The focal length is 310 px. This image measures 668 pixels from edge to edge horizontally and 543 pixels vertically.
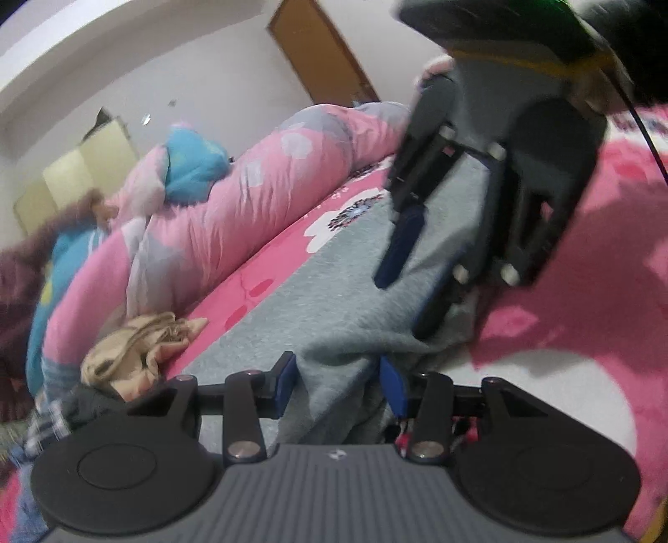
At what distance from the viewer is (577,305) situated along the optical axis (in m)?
0.146

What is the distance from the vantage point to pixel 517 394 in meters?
0.080

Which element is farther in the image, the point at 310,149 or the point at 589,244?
the point at 310,149

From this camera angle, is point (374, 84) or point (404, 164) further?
point (374, 84)

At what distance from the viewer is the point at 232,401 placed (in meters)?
0.083

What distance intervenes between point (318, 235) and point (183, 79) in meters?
2.552

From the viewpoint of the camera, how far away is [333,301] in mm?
270

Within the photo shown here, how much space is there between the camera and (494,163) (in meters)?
0.122

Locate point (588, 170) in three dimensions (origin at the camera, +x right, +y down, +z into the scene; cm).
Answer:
(9.8, -4.4, 8.5)

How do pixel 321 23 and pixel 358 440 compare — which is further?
pixel 321 23

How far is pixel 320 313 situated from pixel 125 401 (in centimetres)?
30.0

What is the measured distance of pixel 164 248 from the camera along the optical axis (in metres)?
0.553

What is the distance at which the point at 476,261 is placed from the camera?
0.128 m

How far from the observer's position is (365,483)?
48 mm

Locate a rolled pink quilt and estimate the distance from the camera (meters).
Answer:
(259, 201), 0.672 meters

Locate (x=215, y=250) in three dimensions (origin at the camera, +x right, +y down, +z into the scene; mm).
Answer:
(-252, -68, 611)

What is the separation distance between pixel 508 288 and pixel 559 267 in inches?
1.69

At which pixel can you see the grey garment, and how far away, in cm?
(334, 301), 27.0 cm

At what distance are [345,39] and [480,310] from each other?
2342mm
